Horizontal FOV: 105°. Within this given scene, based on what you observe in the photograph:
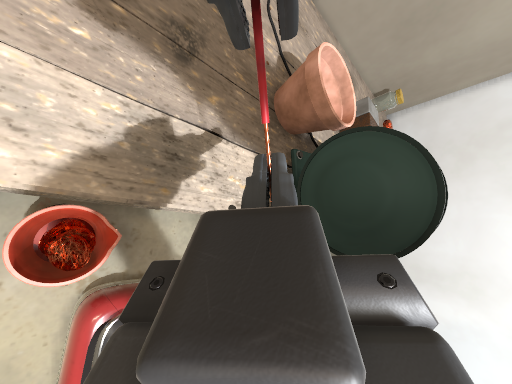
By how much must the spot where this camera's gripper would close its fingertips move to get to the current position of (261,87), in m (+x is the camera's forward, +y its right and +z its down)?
(-0.042, -0.009, -0.041)

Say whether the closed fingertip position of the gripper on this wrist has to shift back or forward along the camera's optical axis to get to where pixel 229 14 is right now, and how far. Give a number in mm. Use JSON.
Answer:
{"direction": "back", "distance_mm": 60}

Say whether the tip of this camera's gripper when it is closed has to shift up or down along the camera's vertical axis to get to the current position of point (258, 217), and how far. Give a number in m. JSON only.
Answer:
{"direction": "down", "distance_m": 0.031}

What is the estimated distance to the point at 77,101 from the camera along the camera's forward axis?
182mm

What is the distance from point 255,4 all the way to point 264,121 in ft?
0.204

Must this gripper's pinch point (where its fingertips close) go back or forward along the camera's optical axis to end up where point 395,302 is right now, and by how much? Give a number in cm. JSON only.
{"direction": "back", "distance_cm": 11.8}

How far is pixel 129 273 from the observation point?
37.56 inches

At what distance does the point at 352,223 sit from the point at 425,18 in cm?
81.7

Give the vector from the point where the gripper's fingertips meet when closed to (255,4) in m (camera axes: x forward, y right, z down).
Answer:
(-0.056, -0.013, -0.080)

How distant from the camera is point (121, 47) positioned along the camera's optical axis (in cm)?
21.3

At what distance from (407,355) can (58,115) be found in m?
0.264

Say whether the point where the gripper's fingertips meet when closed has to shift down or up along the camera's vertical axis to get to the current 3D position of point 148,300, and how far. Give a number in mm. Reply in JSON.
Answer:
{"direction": "down", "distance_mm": 57}

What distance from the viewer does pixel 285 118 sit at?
1.246 feet

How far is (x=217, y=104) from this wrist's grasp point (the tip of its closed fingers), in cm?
18.0

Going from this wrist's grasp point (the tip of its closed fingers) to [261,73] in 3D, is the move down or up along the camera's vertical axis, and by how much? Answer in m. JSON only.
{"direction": "up", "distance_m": 0.048}

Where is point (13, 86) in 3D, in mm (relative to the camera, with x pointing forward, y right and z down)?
(156, -194, -84)

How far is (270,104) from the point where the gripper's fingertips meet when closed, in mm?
261

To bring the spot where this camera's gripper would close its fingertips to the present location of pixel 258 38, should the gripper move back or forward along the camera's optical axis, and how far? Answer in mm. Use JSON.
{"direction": "back", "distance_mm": 51}

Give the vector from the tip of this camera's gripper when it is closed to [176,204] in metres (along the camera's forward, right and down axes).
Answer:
(0.068, -0.107, 0.040)

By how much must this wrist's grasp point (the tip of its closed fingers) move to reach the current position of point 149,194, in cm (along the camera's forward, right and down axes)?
(4.9, -12.9, 2.8)
